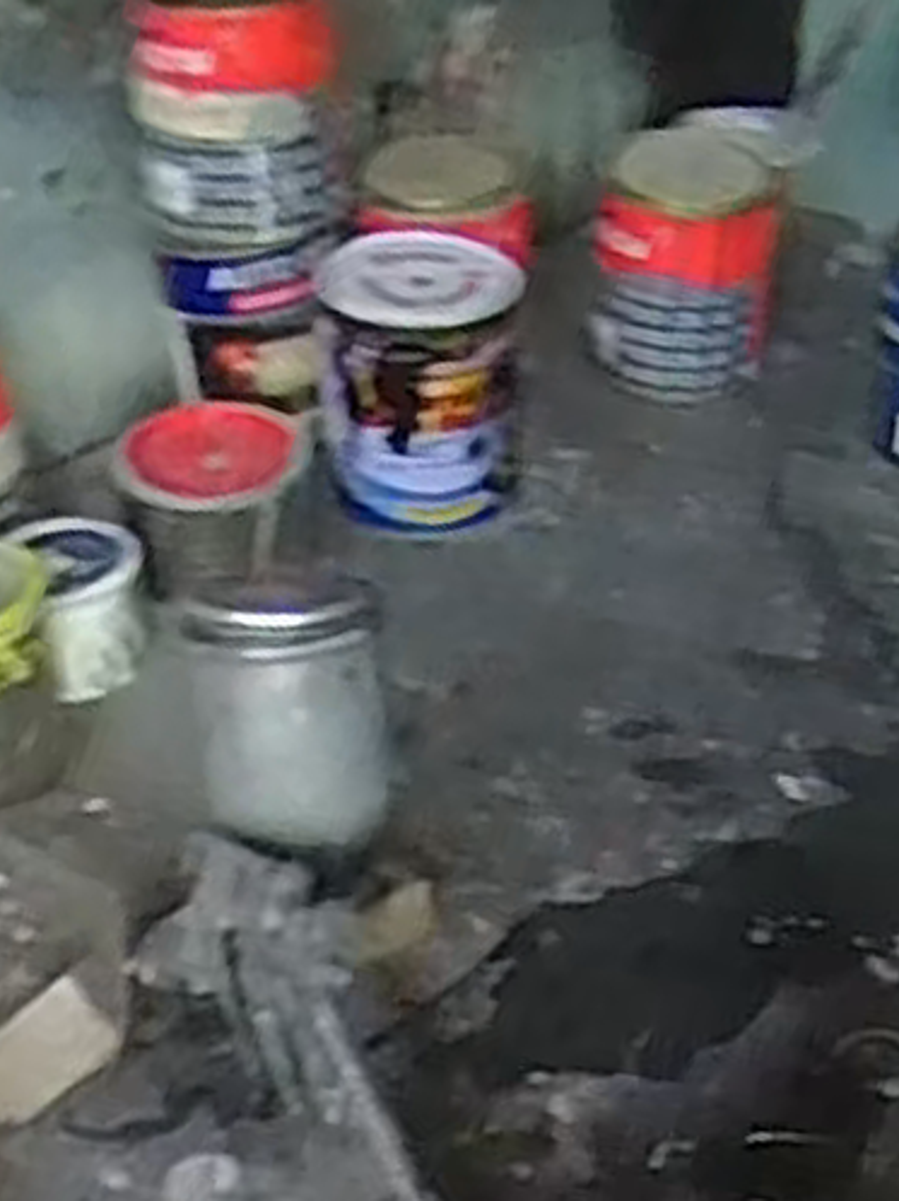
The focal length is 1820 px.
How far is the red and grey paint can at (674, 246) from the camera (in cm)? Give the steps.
Opposite edges: (686, 126), (686, 402)
Actual span ≈ 17.1 cm
Apparent span = 402 − 126 = 276 px
Distance from the camera = focal length × actual span / apparent span = 1820 × 17.1 / 276 = 112.8 cm
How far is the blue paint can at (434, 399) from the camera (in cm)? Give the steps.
Opposite edges: (422, 230), (422, 533)
Actual span ≈ 16.7 cm
Apparent span = 533 − 230 = 303 px
Distance from the camera = focal length × actual span / apparent span = 1820 × 16.7 / 303 = 100.3 cm
